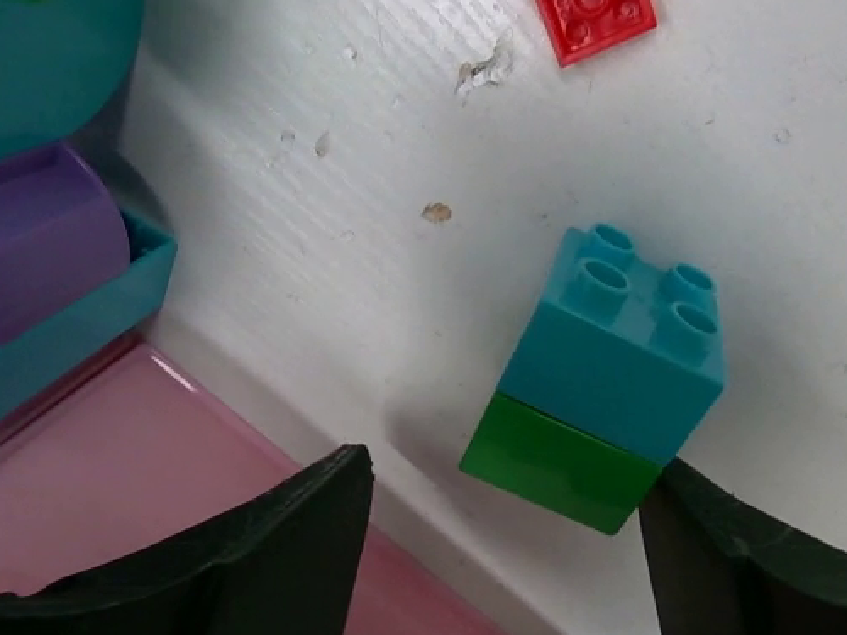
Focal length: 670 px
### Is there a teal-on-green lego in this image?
Yes

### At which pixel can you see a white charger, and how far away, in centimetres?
There isn't a white charger in this view.

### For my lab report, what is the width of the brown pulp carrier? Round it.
I can't spot any brown pulp carrier.

